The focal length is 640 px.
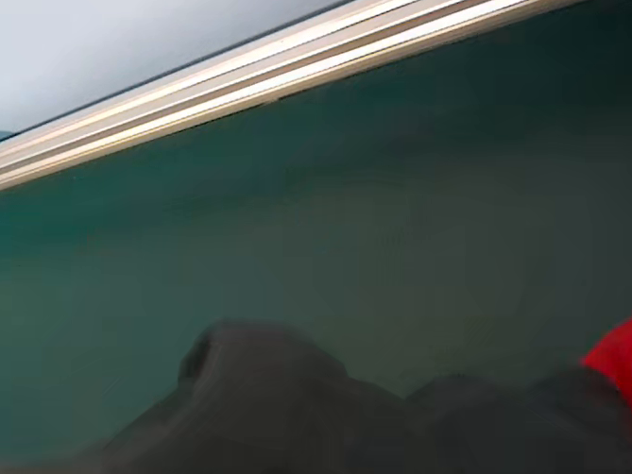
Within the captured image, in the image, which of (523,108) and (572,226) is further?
(523,108)

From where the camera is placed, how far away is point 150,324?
1.692ft

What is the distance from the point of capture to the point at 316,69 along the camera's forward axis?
46.4 cm

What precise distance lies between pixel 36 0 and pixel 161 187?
0.185m

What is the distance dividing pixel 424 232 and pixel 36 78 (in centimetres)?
34.4

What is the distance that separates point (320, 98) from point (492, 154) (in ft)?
0.478

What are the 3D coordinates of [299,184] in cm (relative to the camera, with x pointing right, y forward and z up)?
(-1.7, 51.9, 3.7)

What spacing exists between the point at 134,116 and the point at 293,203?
144 millimetres

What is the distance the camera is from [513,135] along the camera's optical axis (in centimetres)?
46.9

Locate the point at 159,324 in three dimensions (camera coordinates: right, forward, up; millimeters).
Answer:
(-130, 513, -67)

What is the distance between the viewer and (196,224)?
543mm

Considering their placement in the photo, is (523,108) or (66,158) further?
(66,158)

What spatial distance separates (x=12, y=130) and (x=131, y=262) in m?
0.184

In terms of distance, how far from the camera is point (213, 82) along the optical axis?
0.483 meters

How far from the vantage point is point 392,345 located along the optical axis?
43.3 cm

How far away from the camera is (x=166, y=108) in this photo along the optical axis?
1.630 feet

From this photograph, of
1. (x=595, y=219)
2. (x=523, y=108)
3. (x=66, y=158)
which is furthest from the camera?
(x=66, y=158)

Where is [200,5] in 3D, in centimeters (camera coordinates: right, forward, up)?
(-8.7, 47.5, 15.7)

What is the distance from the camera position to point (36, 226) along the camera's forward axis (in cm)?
63.4

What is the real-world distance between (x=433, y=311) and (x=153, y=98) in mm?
261

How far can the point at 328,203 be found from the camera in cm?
50.1

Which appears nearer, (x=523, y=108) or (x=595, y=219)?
(x=595, y=219)

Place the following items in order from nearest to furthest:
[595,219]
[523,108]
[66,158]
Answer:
[595,219], [523,108], [66,158]
